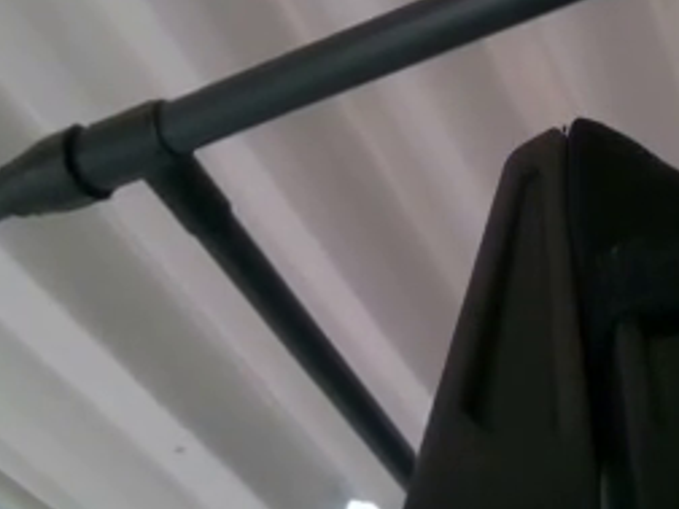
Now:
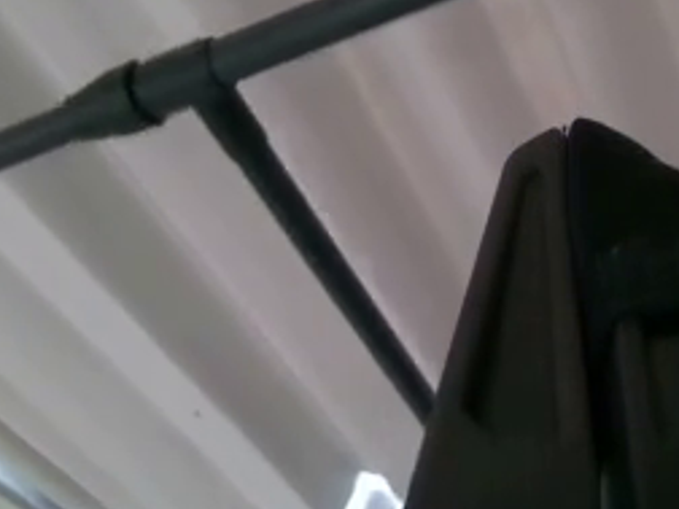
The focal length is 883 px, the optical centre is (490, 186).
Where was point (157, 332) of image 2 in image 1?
[137, 364]
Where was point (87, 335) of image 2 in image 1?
[64, 368]
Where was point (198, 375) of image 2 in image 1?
[181, 407]
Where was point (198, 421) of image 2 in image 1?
[182, 453]
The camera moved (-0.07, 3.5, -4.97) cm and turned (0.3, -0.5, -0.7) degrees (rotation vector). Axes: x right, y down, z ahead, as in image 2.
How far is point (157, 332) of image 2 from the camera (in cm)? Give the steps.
Same point in image 1: (137, 364)
Lens distortion: small
Corrected for the turn = (137, 364) rotated by (-0.3, 0.5, 0.7) degrees = (143, 364)
Parallax in y = 364 − 332 = 32 px
Pixels from centre = 364 − 186 = 178 px
Depth = (focal length × move down − pixels from centre × move ahead) / parallax = (883 × 3.5 − 178 × (-4.97)) / 32 = (3090.5 − (-884.66)) / 32 = 3975.16 / 32 = 124.2 cm
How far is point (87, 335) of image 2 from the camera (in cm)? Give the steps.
Same point in image 1: (64, 368)
Lens distortion: small
Corrected for the turn = (64, 368) rotated by (-0.3, 0.5, 0.7) degrees = (71, 367)
Parallax in y = 367 − 335 = 32 px
Pixels from centre = 367 − 186 = 181 px
Depth = (focal length × move down − pixels from centre × move ahead) / parallax = (883 × 3.5 − 181 × (-4.97)) / 32 = (3090.5 − (-899.57)) / 32 = 3990.07 / 32 = 124.7 cm
